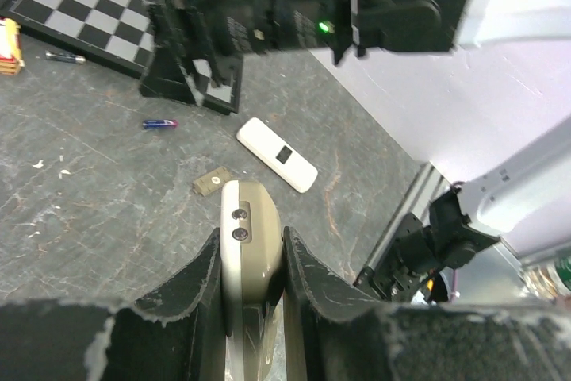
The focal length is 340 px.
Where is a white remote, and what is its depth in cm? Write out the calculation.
Location: (256, 135)
Endpoints: (244, 125), (312, 184)
Apparent span = sqrt((312 - 244)^2 + (184 - 125)^2) = 90 px
Real span: about 13.4 cm
Depth = focal length * real span / apparent span = 340 * 13.4 / 90 = 50.6 cm
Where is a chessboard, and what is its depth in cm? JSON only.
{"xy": [100, 29], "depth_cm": 45.6}
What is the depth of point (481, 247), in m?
0.446
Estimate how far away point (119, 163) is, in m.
0.396
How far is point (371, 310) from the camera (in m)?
0.039
